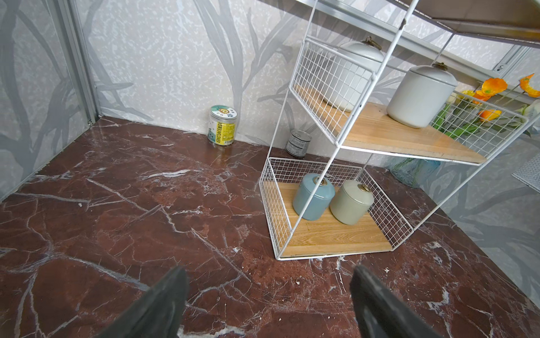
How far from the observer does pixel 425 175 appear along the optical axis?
28.55 inches

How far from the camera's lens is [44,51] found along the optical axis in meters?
0.391

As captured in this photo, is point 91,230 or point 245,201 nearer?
point 91,230

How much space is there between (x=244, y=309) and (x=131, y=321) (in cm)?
27.0

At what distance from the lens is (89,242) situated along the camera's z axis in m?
0.292

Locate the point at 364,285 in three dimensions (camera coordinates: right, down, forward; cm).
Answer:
(4.2, 4.8, 8.2)

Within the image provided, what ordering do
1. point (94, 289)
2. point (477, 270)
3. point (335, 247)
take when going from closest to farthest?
point (94, 289)
point (335, 247)
point (477, 270)

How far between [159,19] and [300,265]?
1.975 feet

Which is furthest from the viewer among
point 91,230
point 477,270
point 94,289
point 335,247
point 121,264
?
point 477,270

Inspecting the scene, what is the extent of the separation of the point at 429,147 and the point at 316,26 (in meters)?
0.406

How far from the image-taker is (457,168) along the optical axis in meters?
0.722

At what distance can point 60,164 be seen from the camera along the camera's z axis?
375 mm

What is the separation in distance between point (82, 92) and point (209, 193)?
420mm

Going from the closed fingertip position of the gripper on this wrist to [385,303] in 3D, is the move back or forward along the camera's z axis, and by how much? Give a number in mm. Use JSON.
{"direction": "back", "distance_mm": 26}

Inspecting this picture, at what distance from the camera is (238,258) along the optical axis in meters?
0.340

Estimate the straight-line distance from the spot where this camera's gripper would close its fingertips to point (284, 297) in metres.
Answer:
0.266

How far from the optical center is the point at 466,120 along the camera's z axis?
0.625 m

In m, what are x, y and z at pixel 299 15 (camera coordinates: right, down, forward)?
(0.078, -0.363, 0.482)

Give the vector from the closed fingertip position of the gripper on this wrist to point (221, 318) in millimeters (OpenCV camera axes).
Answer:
(-67, 150, 174)

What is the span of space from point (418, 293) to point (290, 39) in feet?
2.078

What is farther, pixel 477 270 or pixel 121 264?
pixel 477 270

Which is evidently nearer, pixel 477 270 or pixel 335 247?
pixel 335 247

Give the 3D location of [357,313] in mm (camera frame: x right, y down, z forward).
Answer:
(42, 64, 89)

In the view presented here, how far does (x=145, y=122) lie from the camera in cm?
57.6

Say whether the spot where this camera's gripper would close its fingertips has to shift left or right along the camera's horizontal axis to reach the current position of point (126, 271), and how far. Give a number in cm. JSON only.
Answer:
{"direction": "left", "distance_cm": 21.0}

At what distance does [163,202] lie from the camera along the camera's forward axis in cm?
38.0

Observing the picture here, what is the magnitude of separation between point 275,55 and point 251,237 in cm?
45.4
